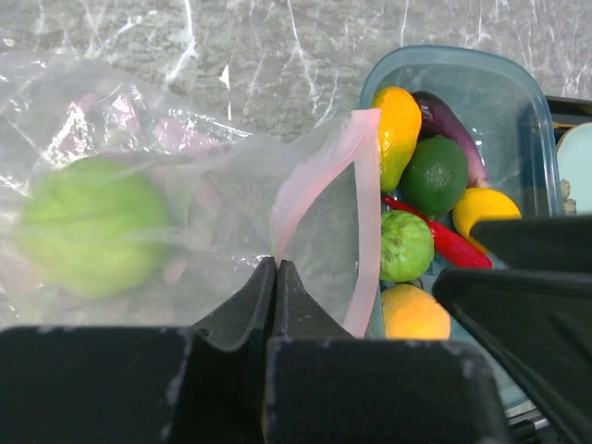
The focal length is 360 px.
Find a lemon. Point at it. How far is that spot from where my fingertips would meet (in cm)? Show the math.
Where the fingertips would meet: pixel (280, 267), depth: about 14.9 cm
Lemon: pixel (479, 203), depth: about 39.8 cm
Ahead = object depth - fingertip depth = 39.8 - 14.9 = 24.9 cm
Right of the fingertips: about 21.0 cm
Down from the fingertips: about -4.0 cm
Total distance = sqrt(ahead^2 + right^2 + down^2) = sqrt(24.9^2 + 21.0^2 + (-4.0)^2) = 32.8 cm
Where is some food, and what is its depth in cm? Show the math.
Location: (89, 226)
Edge pixels: (44, 278), (148, 180)
Apparent span = sqrt((148 - 44)^2 + (278 - 180)^2) = 143 px
True span: about 11.4 cm
Depth = focal length * true span / apparent span = 360 * 11.4 / 143 = 28.7 cm
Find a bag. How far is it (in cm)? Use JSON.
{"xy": [250, 196], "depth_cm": 35.4}
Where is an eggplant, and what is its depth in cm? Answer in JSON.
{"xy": [440, 120], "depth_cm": 39.2}
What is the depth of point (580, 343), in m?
0.098
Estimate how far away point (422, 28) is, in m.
0.445
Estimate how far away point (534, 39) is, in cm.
51.6
